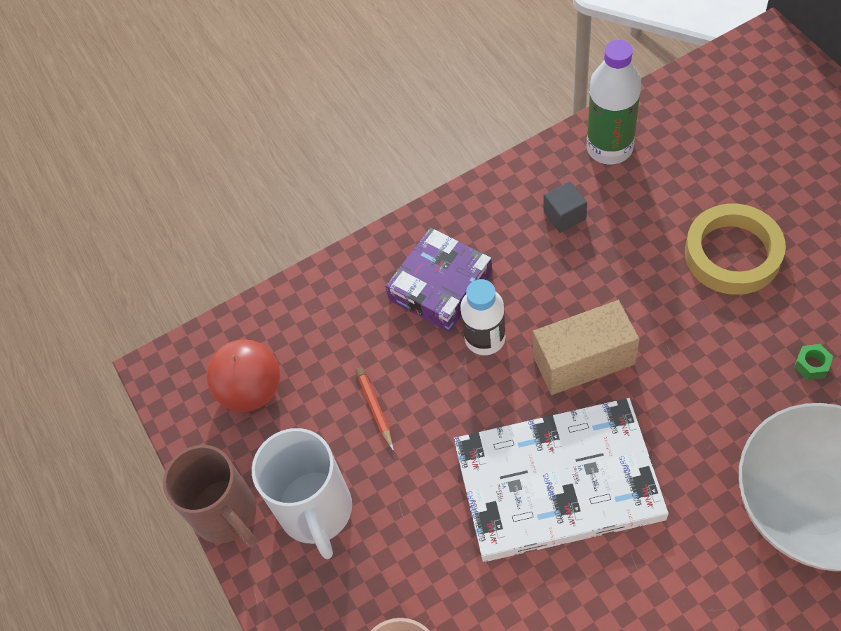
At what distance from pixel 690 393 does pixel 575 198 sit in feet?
0.853

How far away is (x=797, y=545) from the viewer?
3.328 ft

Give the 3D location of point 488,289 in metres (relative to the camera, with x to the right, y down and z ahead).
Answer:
(0.071, -0.027, 1.088)

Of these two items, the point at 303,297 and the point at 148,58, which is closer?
the point at 303,297

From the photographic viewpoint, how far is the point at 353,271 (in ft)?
4.045

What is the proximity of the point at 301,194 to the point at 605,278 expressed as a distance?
1.339m

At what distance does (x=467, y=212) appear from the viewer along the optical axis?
4.128 ft

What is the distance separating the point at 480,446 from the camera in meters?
1.088

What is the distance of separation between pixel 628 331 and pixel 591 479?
0.518ft

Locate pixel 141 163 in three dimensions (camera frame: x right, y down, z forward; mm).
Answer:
(-665, -362, 2514)

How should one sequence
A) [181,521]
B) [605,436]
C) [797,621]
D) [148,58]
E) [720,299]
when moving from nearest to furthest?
[797,621]
[605,436]
[720,299]
[181,521]
[148,58]

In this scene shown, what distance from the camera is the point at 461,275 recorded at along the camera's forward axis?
1.177 m

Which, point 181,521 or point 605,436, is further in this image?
point 181,521

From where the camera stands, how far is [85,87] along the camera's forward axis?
265.5cm

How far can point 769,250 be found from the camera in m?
1.174

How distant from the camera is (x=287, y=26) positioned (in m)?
2.689

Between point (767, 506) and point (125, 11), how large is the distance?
7.515ft
